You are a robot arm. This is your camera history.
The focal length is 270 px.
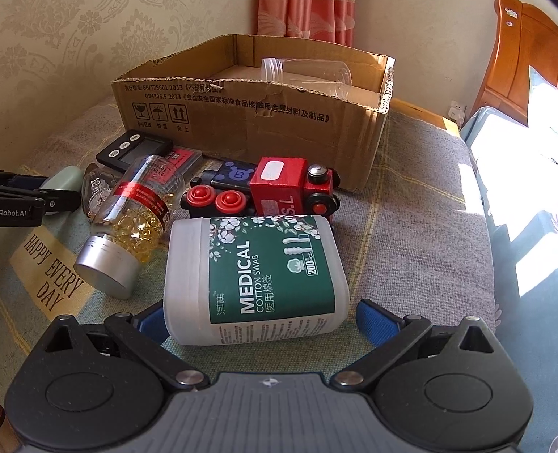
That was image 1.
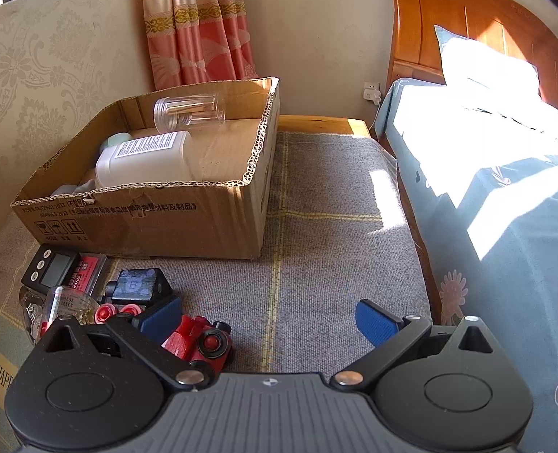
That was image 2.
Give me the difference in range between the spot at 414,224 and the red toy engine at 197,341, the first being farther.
About 28.5 inches.
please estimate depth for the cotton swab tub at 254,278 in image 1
About 4.6 inches.
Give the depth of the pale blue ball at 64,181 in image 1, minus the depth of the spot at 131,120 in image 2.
-6.9 inches.
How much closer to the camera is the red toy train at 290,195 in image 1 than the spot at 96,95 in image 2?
13.3 inches.
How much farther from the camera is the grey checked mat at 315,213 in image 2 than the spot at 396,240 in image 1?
2.6 inches.
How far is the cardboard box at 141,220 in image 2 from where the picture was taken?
About 7.0 inches.
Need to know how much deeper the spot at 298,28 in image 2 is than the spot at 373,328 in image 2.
About 36.5 inches.
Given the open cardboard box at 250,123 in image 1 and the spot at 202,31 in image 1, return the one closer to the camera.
The open cardboard box at 250,123 in image 1.
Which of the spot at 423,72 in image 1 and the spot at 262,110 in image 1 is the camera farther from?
The spot at 423,72 in image 1.
